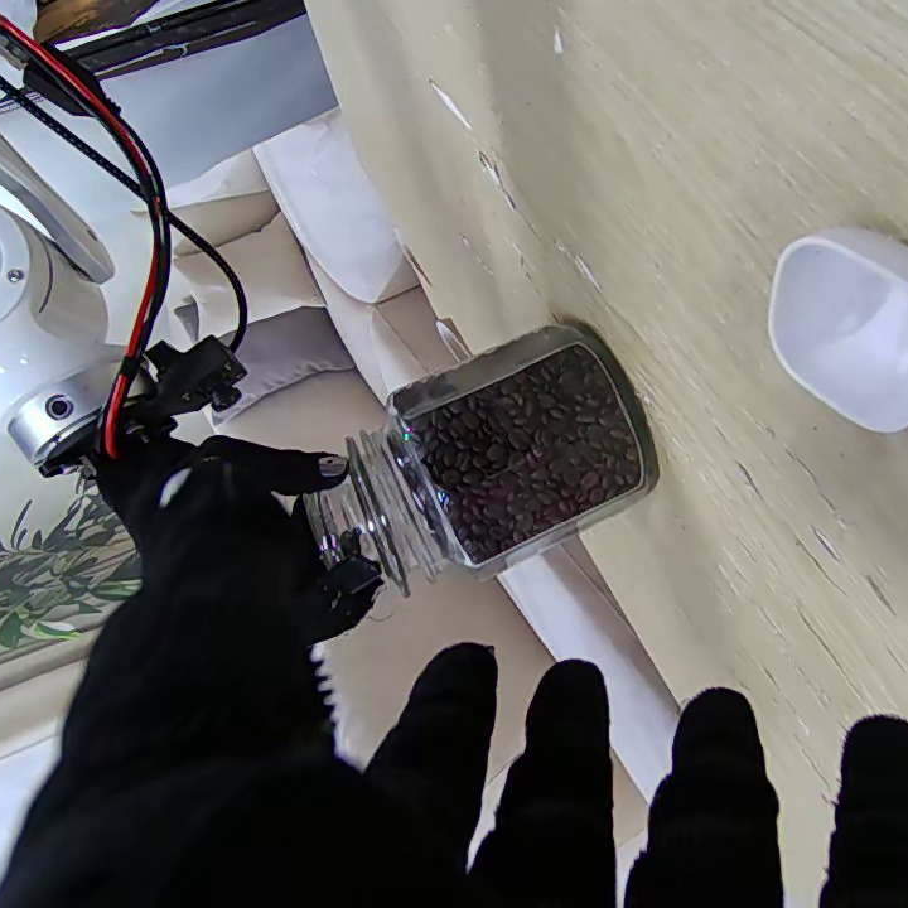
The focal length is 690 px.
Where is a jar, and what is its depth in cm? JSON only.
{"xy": [508, 458], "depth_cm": 35.1}
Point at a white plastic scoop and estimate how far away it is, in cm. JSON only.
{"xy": [868, 300], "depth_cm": 15.5}
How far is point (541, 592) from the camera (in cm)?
72.6
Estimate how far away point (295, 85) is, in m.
2.21
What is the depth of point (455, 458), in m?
0.35
